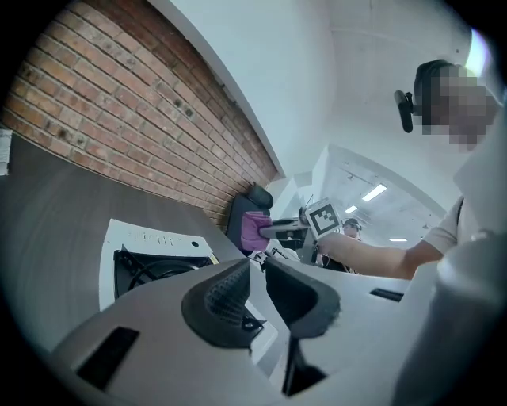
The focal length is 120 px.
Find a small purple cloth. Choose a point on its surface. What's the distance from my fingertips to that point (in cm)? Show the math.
Where the fingertips would meet: pixel (264, 255), depth ≈ 11.0 cm
Small purple cloth: pixel (254, 220), depth ≈ 31.0 cm
Forward = object depth - fingertip depth = 31.0 - 11.0 = 20.0 cm
Right of the fingertips ≈ -1.1 cm
Down from the fingertips ≈ 0.1 cm
Total distance = √(forward² + right² + down²) = √(20.0² + (-1.1)² + 0.1²) = 20.0 cm
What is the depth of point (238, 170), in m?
0.921
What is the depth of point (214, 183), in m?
0.812
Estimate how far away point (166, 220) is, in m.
0.432
